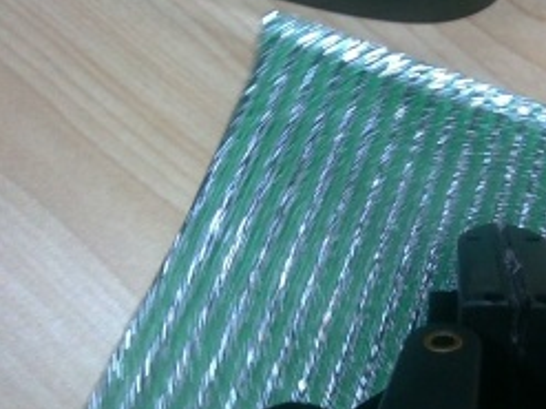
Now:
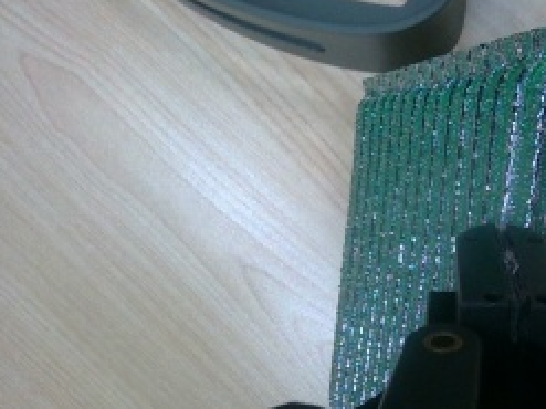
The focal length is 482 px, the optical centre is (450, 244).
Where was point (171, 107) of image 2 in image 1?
[103, 62]
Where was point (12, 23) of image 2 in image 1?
out of view
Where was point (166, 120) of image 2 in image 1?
[94, 79]
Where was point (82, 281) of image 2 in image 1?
out of view
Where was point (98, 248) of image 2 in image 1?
out of view
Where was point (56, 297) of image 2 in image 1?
out of view
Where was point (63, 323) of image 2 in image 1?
out of view
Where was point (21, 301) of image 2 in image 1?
out of view
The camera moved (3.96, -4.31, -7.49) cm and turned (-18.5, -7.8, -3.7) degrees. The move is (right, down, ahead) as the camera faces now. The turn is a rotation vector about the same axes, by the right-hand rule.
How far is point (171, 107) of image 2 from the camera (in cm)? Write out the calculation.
Same point in image 1: (103, 62)
Lens distortion: small
Without the rotation = (103, 62) rotated by (18.5, 7.8, 3.7) degrees = (156, -144)
Disparity in y = -144 - 107 = -251 px
Pixels from centre = -144 - 244 = -388 px
Depth = (focal length * move down - pixels from centre * move ahead) / disparity = (482 * (-4.31) - (-388) * (-7.49)) / (-251) = (-2077.42 - 2906.12) / (-251) = -4983.54 / (-251) = 19.9 cm
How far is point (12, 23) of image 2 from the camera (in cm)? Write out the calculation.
Same point in image 1: out of view, so can't triangulate
Depth by eye: about 20.0 cm
